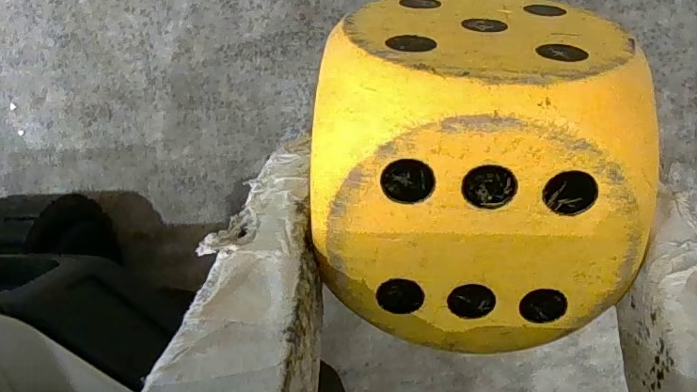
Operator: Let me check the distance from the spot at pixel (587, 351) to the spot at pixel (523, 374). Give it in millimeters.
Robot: Looks like 63 millimeters.
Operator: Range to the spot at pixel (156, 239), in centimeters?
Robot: Its depth is about 57.0 centimeters.
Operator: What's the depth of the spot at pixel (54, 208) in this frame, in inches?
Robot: Depth: 19.8 inches.
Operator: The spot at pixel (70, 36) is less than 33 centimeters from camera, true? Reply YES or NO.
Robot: NO
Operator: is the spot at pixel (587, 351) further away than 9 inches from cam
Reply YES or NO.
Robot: YES
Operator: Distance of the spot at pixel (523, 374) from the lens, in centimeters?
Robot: Roughly 55.0 centimeters from the viewpoint.
